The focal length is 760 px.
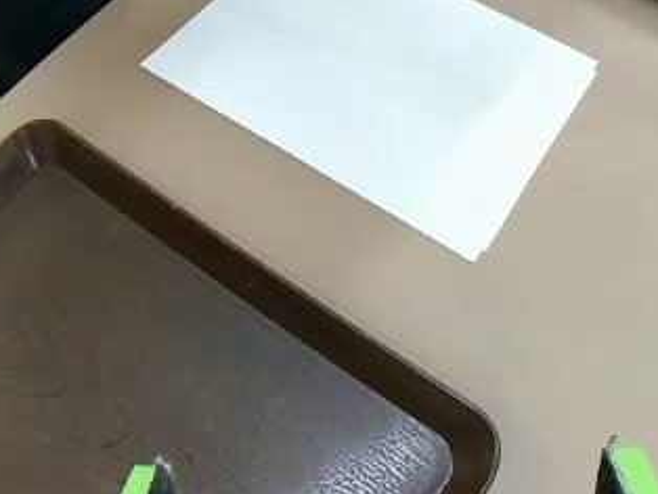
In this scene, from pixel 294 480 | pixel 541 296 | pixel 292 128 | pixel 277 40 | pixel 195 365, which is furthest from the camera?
pixel 277 40

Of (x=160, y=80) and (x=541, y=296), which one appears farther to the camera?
(x=160, y=80)

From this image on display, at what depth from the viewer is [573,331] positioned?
0.469 meters

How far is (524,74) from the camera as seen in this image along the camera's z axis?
0.571m

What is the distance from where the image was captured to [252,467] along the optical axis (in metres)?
0.420

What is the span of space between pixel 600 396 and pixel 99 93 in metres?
0.418

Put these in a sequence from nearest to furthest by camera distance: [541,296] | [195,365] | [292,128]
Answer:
[195,365] < [541,296] < [292,128]

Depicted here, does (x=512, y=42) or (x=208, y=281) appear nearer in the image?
(x=208, y=281)

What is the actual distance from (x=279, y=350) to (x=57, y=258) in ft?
0.529

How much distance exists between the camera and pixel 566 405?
0.445m

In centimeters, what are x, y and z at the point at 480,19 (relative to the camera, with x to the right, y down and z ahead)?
(12.4, -18.7, 59.6)

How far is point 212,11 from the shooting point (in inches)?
23.41

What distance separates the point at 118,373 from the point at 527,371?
0.824ft

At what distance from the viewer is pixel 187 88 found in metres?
0.554

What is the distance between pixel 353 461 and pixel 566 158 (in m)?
0.271

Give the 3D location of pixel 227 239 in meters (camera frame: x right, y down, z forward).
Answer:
(-0.062, -0.004, 0.462)

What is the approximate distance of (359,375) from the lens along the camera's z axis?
0.445 meters

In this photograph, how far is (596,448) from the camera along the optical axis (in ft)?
1.418

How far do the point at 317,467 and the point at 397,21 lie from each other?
35.8 cm

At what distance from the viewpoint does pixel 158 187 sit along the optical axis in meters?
0.512

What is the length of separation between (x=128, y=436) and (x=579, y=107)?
1.318ft

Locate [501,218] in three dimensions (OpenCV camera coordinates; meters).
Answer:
(0.118, -0.019, 0.507)

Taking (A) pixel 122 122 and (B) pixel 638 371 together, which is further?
(A) pixel 122 122
